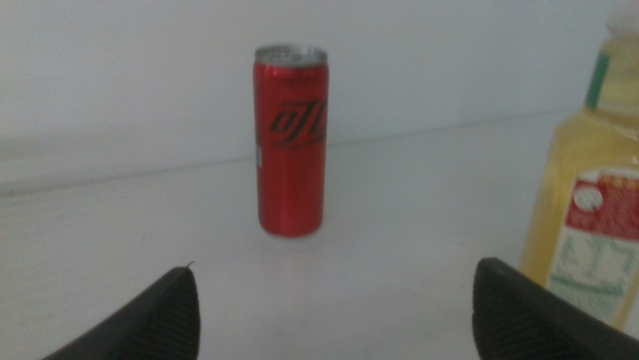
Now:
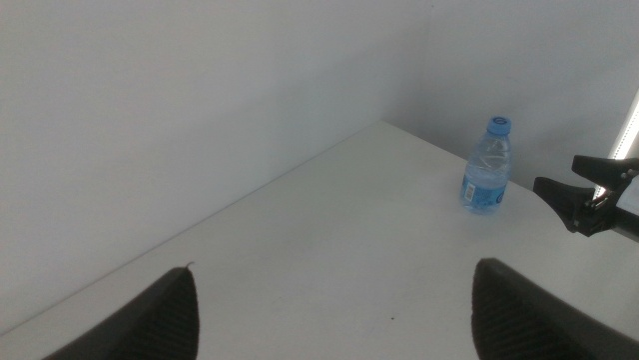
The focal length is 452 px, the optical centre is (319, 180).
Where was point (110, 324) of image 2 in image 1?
on the gripper
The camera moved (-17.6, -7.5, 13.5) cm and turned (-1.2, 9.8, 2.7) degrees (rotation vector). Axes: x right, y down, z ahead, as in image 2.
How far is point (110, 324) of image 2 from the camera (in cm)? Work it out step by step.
Match in image 1: it moves with the camera, so can't triangulate
Estimated depth ≈ 8.8 cm
